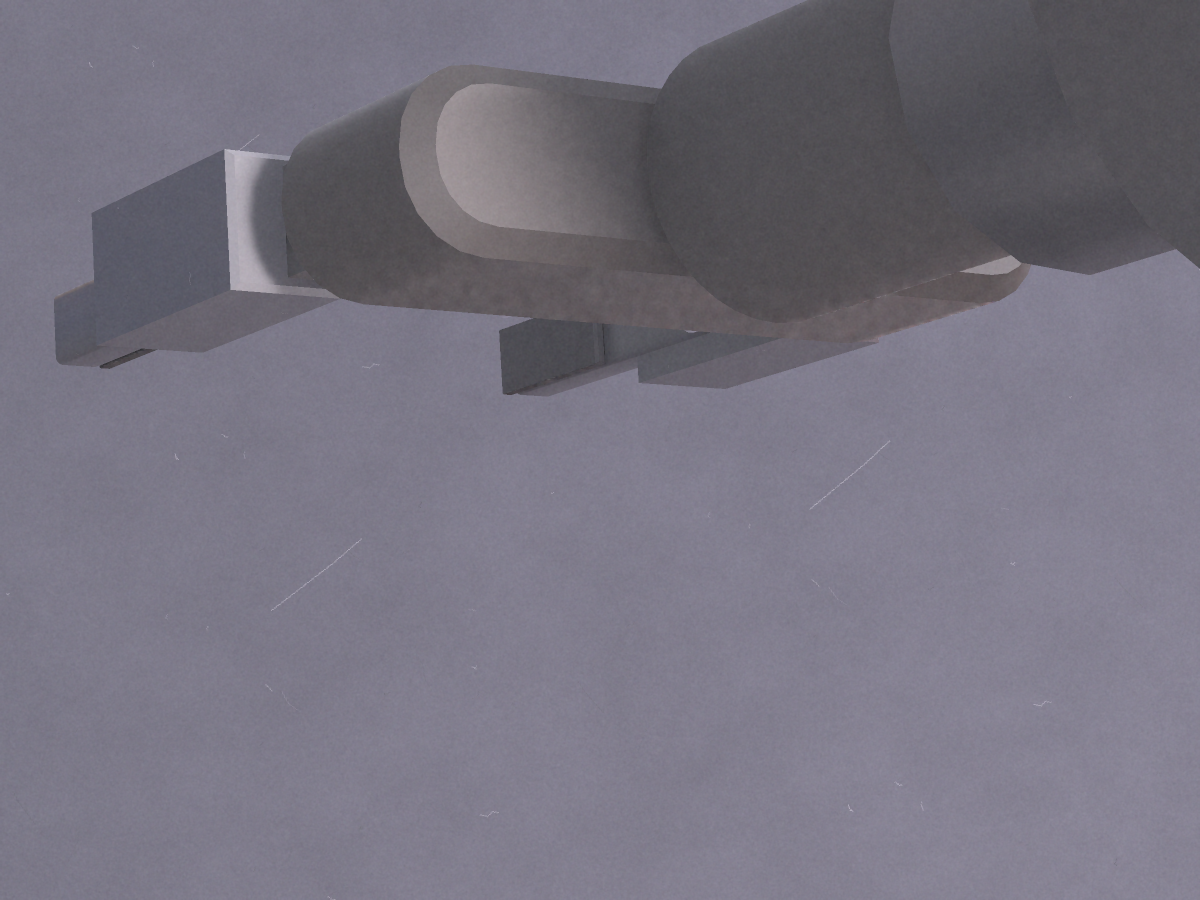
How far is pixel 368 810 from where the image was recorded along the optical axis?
1.547m

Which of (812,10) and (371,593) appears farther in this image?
(371,593)

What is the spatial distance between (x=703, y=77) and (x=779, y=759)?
1.104 meters

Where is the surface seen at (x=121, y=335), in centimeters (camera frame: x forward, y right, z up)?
(52.8, -7.1, 1.7)

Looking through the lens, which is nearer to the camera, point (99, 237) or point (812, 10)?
point (812, 10)

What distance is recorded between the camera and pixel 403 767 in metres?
1.560

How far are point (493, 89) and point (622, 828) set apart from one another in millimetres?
1088

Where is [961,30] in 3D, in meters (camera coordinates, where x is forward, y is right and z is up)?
(0.427, 0.043, 0.050)

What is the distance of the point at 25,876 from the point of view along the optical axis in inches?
59.95

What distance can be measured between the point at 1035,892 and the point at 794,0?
53.1cm

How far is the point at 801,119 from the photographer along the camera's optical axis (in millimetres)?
460

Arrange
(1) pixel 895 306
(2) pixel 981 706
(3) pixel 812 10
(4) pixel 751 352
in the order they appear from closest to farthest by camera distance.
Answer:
(3) pixel 812 10 < (1) pixel 895 306 < (4) pixel 751 352 < (2) pixel 981 706

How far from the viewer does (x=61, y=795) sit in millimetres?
1547

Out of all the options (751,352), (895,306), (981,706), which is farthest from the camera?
(981,706)

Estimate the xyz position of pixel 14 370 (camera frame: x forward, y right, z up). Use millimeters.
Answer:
(1685, -277, 38)

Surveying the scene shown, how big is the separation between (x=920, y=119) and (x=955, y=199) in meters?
0.011

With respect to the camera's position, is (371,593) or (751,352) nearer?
(751,352)

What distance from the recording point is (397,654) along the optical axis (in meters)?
1.595

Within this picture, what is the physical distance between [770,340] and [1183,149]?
0.559ft

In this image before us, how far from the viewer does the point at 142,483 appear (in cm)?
164.8

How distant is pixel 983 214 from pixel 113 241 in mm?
152

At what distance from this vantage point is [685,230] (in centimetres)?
48.3

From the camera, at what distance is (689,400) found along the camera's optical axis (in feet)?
5.526
